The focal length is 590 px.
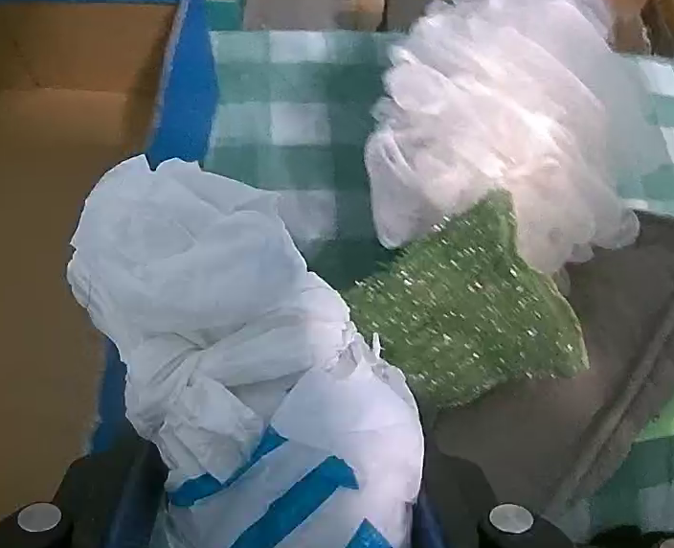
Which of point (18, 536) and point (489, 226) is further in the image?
point (489, 226)

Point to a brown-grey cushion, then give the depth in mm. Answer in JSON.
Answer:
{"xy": [630, 337], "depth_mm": 253}

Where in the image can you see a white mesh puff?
[505,126]

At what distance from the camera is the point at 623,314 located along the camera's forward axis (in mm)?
258

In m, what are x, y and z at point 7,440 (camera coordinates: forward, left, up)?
(0.269, 0.174, -0.091)

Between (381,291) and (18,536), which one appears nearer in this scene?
(18,536)

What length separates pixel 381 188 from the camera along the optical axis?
248 mm

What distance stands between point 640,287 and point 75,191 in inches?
12.39

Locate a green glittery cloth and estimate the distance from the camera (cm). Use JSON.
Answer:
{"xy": [467, 318], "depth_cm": 23.5}

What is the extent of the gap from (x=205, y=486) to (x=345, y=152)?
27.9 centimetres

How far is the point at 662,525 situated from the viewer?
28.3cm

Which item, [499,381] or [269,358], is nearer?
[269,358]

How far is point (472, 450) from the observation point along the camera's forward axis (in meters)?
0.236

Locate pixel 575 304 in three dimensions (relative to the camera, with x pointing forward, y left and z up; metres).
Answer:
(0.263, -0.114, -0.015)

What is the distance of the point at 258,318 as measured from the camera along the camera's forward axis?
0.086 m

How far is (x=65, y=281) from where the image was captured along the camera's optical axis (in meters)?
0.300

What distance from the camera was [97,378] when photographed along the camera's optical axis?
28.4 centimetres

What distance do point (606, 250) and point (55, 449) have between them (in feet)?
0.985

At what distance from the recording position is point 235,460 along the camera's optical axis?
78 mm

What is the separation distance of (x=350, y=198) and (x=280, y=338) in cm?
25.1
